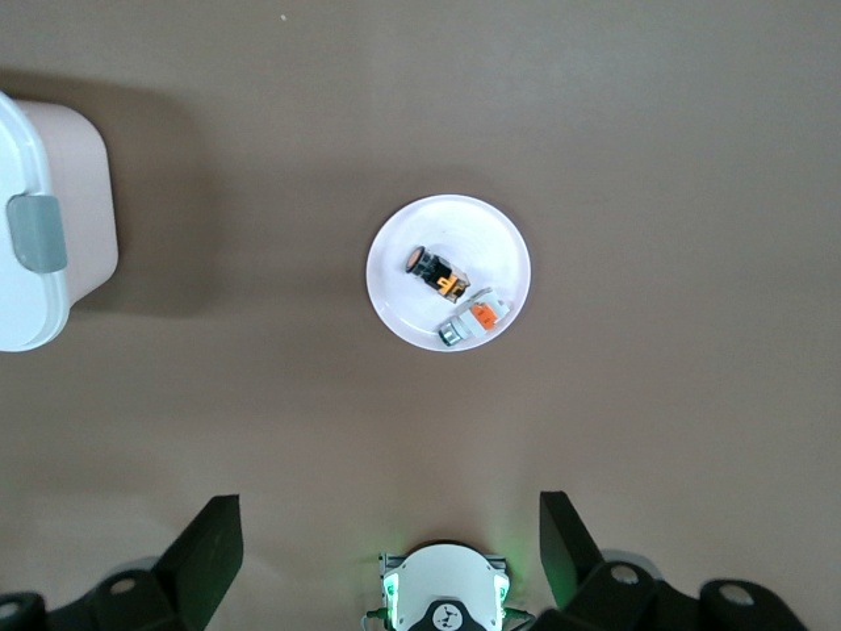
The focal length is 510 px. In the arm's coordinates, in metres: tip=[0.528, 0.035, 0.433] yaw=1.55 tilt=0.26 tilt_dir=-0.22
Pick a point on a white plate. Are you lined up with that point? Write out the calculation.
White plate: pixel (460, 229)
Where the gripper would land: (429, 230)
Offset right in the picture ≈ 0.035 m
Offset up in the picture ≈ 0.001 m
Picture right, in the arm's axes = (cos(yaw), sin(yaw)) = (cos(1.55), sin(1.55)) = (0.021, 1.000)
Picture up, in the arm's axes = (-sin(yaw), cos(yaw)) = (-1.000, 0.021)
Move = offset right * picture right + offset up * picture up = 0.035 * (0.021, 1.000) + 0.001 * (-1.000, 0.021) = (0.000, 0.035) m
New position = tip + move = (0.528, 0.035) + (0.000, 0.035) = (0.528, 0.070) m
Length of the move = sqrt(0.000^2 + 0.035^2) = 0.035 m
Lined up (within 0.02 m)? 0.035 >= 0.02, so no
